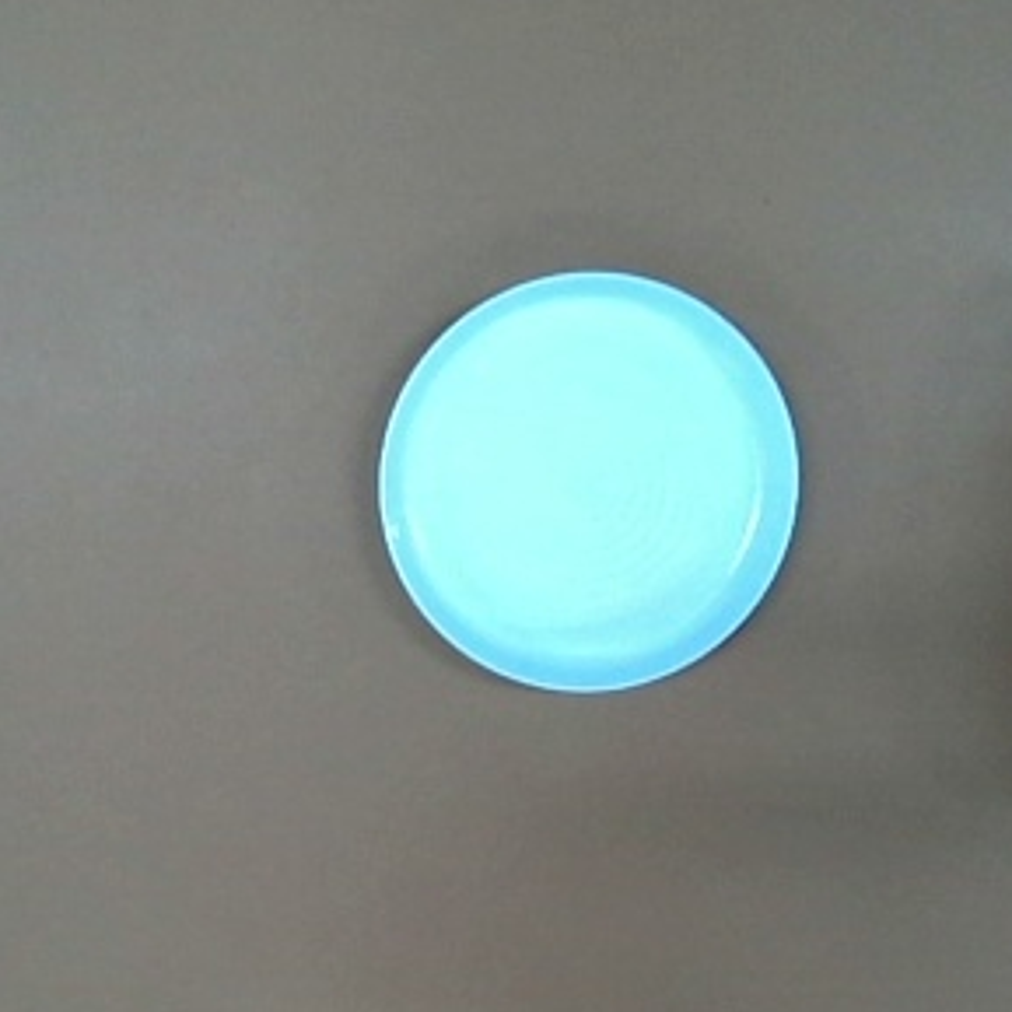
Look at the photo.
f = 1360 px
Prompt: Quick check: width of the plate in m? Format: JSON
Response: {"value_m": 0.185}

